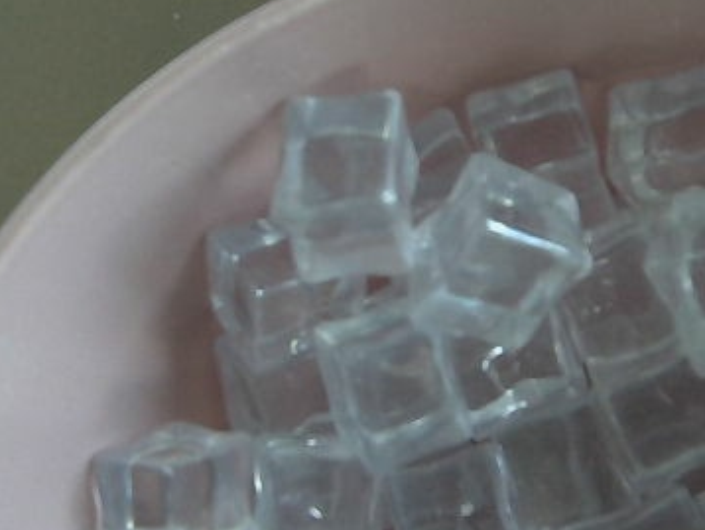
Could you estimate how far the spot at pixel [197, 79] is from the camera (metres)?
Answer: 0.140 m
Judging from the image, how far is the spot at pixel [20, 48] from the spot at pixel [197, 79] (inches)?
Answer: 5.3 in
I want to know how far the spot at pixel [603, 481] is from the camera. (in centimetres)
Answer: 16.4 cm
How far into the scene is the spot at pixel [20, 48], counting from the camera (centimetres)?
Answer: 25.4 cm
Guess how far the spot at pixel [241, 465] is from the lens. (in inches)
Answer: 6.4 in
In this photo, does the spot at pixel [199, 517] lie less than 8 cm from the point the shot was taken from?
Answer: no
